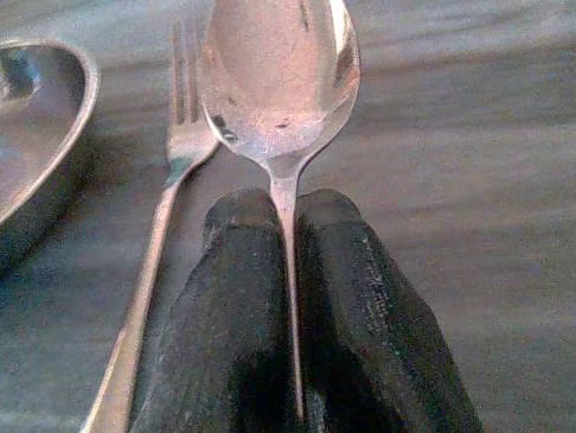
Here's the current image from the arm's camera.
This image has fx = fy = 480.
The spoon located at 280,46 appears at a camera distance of 4.5 inches.
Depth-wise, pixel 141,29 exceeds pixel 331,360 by 8.3 inches.
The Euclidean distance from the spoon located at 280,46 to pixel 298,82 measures 0.4 inches.
